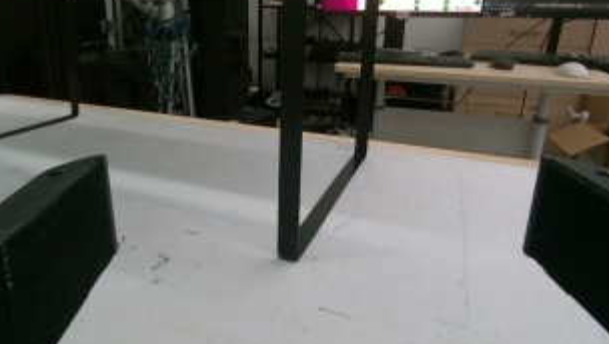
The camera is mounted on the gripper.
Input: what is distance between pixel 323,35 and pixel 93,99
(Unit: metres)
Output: From pixel 323,35 to pixel 93,99 it is 1.97 meters.
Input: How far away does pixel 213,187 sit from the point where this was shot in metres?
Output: The distance between the camera and pixel 213,187 comes out to 0.34 meters.
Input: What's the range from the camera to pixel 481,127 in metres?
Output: Seen from the camera, pixel 481,127 lies at a depth of 1.72 meters.
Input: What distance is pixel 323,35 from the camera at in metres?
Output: The depth at pixel 323,35 is 3.35 meters.
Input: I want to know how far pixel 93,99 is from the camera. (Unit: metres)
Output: Seen from the camera, pixel 93,99 lies at a depth of 1.90 meters.
